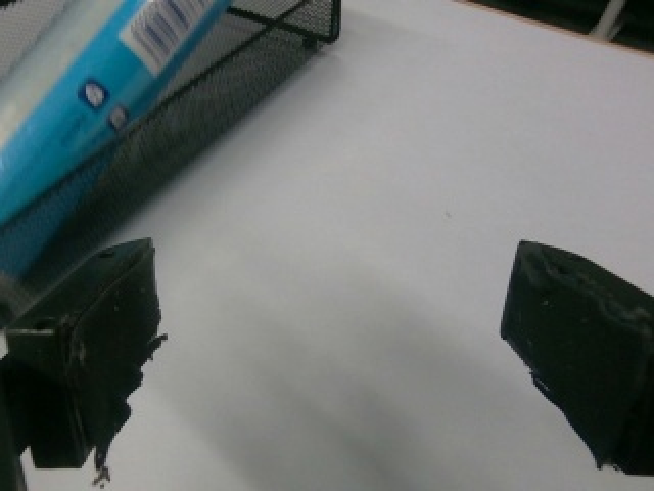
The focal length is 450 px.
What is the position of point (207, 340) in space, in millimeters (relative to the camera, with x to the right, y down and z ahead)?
(-58, 46, 212)

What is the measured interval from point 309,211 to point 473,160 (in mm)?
109

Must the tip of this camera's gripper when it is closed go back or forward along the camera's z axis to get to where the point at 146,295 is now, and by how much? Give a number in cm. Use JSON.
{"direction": "back", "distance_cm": 2.9}

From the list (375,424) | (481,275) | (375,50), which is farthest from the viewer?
(375,50)

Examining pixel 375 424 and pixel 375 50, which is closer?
pixel 375 424

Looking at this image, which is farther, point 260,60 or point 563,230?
point 260,60

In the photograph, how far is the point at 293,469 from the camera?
18.1cm

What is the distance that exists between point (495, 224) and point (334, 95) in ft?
0.486

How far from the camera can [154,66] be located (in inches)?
8.60

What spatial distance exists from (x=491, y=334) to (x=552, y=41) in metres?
0.267

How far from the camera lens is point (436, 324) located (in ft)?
0.720

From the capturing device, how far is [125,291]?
0.251ft

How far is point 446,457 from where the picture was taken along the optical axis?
7.29 inches

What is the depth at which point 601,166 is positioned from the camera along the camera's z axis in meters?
0.282

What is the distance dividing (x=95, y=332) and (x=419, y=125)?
0.896ft

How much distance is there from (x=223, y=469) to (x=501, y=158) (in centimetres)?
23.5

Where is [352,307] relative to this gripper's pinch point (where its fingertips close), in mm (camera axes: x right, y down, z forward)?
(14, 25, 111)

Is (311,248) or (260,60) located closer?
(311,248)

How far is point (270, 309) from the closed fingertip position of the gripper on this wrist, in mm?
116

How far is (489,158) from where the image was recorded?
0.937ft

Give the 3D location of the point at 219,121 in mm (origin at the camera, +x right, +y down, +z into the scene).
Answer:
(-72, -82, 290)

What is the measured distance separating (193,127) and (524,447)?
0.242 m

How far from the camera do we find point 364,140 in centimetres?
29.6

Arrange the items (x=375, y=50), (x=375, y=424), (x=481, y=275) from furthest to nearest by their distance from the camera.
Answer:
(x=375, y=50) > (x=481, y=275) > (x=375, y=424)

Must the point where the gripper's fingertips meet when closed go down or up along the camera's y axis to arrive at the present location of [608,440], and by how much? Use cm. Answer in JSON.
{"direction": "down", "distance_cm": 2.4}

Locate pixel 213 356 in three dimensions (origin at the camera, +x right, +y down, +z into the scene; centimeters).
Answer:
(-5.4, 5.3, 20.8)

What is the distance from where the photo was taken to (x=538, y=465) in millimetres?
185
